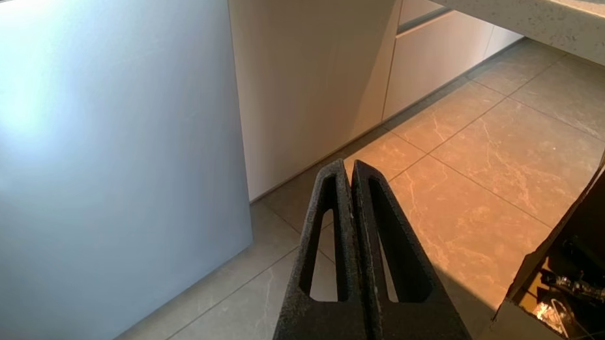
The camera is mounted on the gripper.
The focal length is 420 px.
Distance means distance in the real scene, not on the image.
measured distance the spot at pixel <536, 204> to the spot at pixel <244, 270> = 93.9cm.
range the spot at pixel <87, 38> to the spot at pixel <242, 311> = 72.2cm.
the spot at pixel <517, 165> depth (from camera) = 145.1cm.
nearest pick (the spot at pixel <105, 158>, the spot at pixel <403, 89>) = The spot at pixel <105, 158>.
